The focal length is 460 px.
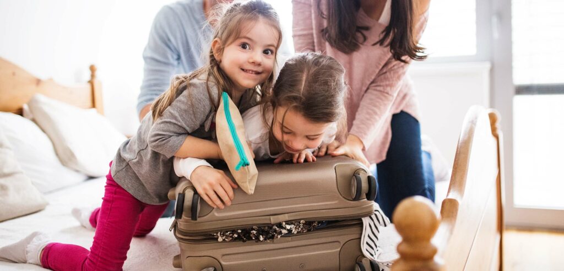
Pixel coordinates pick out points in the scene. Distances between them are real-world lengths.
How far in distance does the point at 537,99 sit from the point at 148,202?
265 centimetres

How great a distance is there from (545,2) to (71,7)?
113 inches

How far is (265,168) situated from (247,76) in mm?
239

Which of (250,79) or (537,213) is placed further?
(537,213)

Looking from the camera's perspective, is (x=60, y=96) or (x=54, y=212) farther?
(x=60, y=96)

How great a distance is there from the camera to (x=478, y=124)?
128 cm

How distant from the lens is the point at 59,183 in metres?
2.07

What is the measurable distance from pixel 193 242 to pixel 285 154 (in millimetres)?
321

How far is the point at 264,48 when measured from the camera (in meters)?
1.15

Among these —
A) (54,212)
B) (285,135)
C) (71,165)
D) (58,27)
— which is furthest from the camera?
(58,27)

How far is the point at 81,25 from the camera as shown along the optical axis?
2.79 metres

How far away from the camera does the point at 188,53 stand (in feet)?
6.16

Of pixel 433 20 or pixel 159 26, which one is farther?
pixel 433 20

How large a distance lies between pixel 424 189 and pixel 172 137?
935mm

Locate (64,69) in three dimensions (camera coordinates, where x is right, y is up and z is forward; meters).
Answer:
(-1.26, 0.39, 2.70)

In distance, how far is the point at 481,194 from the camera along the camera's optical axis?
122cm

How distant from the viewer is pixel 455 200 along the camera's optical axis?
890mm

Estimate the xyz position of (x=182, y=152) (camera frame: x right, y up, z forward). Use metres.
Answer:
(-0.22, -0.04, 1.05)

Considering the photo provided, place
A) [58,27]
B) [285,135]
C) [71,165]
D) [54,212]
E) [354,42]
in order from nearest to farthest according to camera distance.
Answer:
[285,135], [354,42], [54,212], [71,165], [58,27]

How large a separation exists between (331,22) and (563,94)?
7.23ft

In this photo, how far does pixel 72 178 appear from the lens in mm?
2150

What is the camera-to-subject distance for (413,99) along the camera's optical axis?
1658 millimetres

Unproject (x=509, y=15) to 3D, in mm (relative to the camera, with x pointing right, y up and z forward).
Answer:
(1456, 766, 2969)
